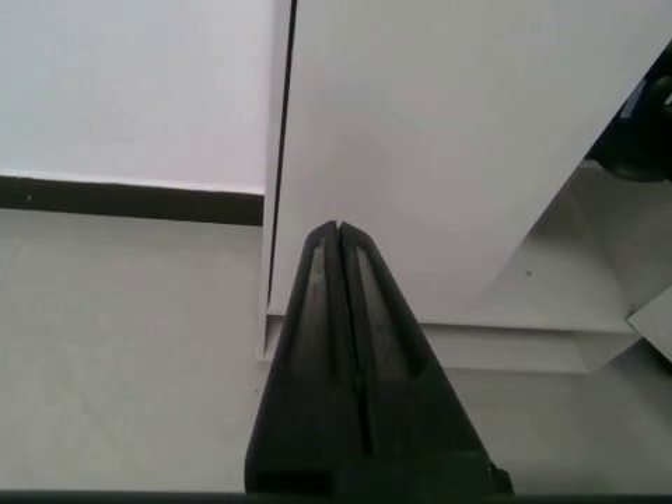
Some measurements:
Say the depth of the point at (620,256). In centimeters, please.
Depth: 69.2 centimeters.
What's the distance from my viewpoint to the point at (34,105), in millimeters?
627 millimeters or so.
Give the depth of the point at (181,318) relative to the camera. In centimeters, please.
The camera is 68.8 centimeters from the point at (181,318).
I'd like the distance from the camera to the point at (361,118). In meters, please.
0.363 meters from the camera.
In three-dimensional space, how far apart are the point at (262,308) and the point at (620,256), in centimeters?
Somewhere around 53.1 centimeters.
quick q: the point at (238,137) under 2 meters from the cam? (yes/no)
Yes.
